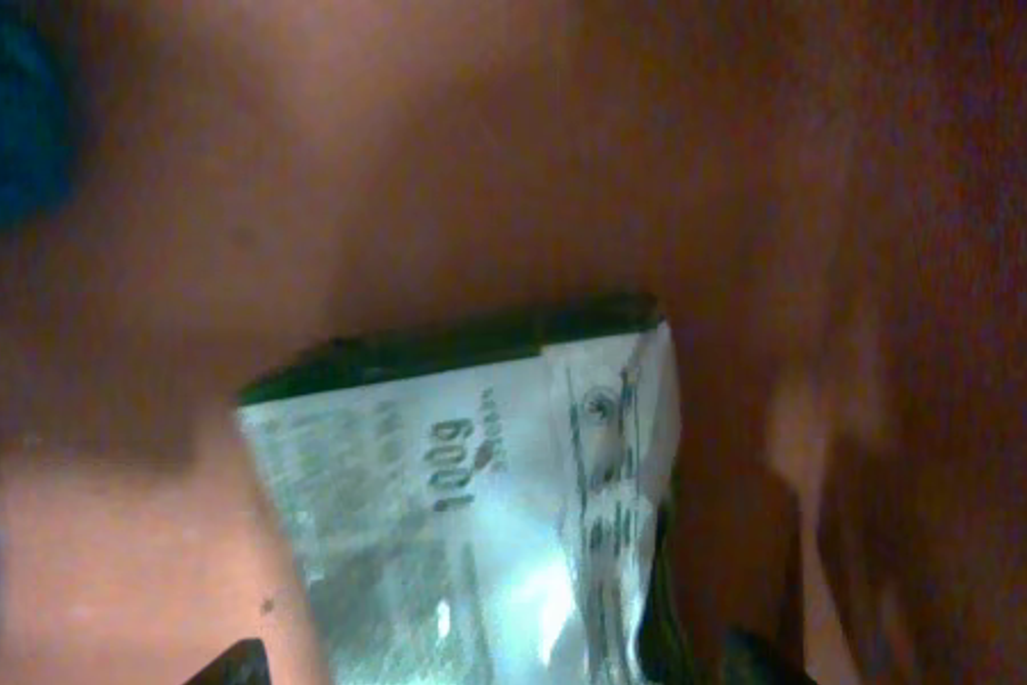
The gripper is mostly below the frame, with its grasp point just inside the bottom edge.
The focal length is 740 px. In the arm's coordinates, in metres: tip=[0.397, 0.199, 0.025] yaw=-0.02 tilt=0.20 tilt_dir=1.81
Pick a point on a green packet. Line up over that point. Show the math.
Green packet: at (466, 444)
Going straight down, the gripper lands at: (466, 678)
Error right in the image: about 0.000 m
Error up in the image: about 0.031 m
Image right, in the arm's axes = (cos(yaw), sin(yaw)) = (cos(-0.02), sin(-0.02)) = (1.000, -0.020)
Image up, in the arm's axes = (-sin(yaw), cos(yaw)) = (0.020, 1.000)
Move = error right * image right + error up * image up = 0.000 * (1.000, -0.020) + 0.031 * (0.020, 1.000) = (0.001, 0.031) m
New position = tip + move = (0.397, 0.199) + (0.001, 0.031) = (0.398, 0.230) m
Distance to move = sqrt(0.001^2 + 0.031^2) = 0.031 m
Already lined up (within 0.02 m)? 0.031 >= 0.02, so no
